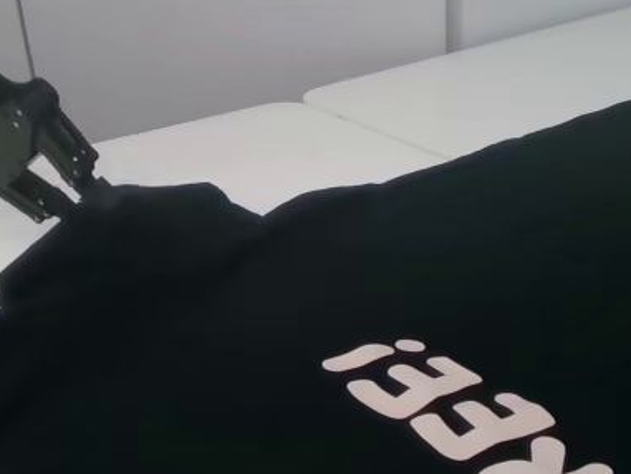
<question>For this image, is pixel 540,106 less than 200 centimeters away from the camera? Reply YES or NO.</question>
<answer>YES</answer>
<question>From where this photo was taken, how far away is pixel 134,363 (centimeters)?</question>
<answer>47.1 centimeters</answer>
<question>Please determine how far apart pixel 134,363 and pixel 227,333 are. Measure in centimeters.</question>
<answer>4.9 centimeters</answer>
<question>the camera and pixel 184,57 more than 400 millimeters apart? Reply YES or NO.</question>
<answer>YES</answer>
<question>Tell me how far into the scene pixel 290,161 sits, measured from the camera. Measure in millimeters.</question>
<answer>740 millimeters</answer>
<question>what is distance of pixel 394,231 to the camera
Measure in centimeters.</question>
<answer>59.4 centimeters</answer>
